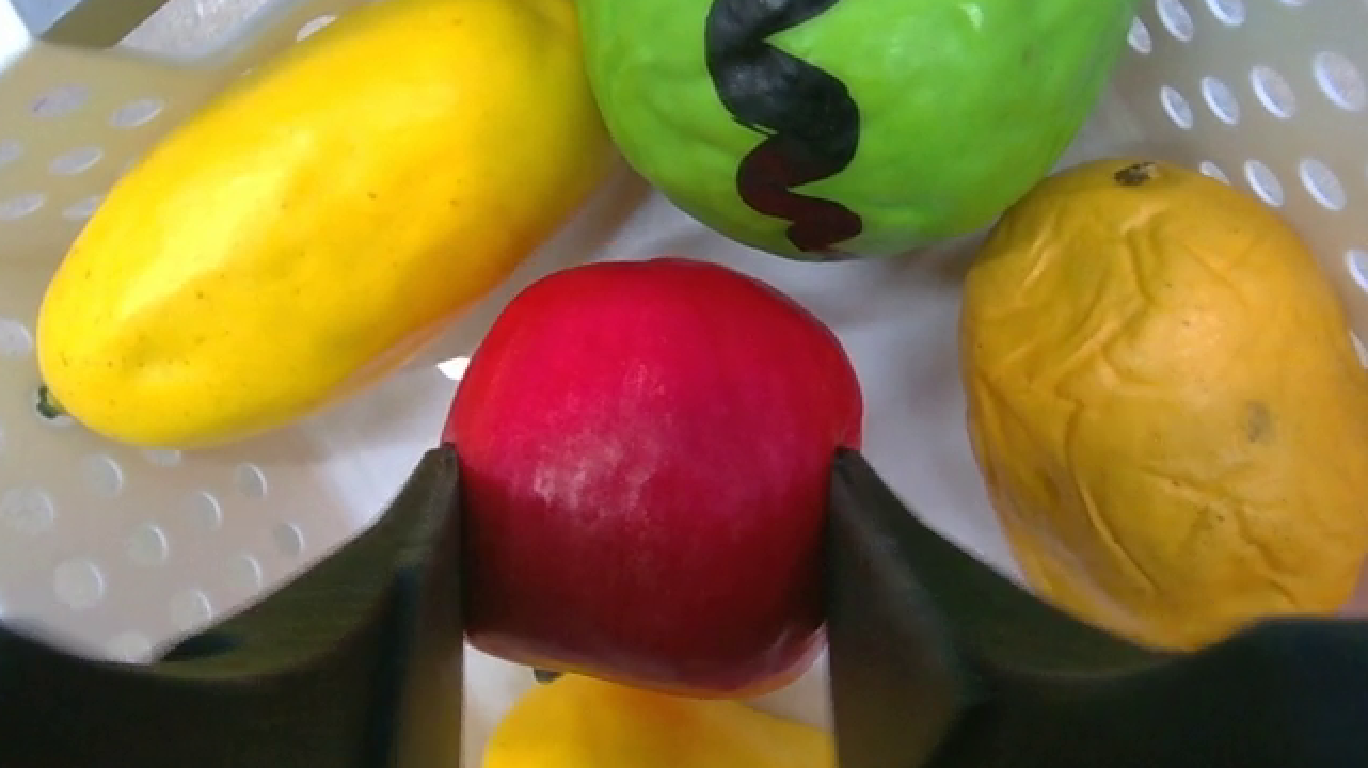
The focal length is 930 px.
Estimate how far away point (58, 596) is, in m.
0.149
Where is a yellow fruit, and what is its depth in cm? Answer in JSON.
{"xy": [1174, 404], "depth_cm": 12.6}
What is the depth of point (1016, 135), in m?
0.119
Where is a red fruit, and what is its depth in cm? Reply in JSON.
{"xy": [660, 404], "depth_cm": 11.9}
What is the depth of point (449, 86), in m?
0.144
